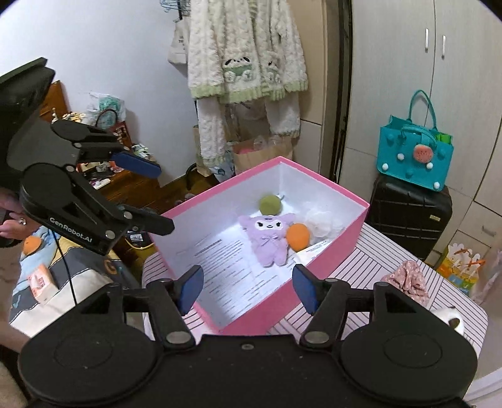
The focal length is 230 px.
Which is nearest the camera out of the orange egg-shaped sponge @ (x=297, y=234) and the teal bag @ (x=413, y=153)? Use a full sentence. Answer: Looking at the orange egg-shaped sponge @ (x=297, y=234) and the teal bag @ (x=413, y=153), what sits nearer the lens is the orange egg-shaped sponge.
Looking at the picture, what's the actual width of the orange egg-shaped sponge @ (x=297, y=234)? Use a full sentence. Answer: The width of the orange egg-shaped sponge @ (x=297, y=234) is 40 mm.
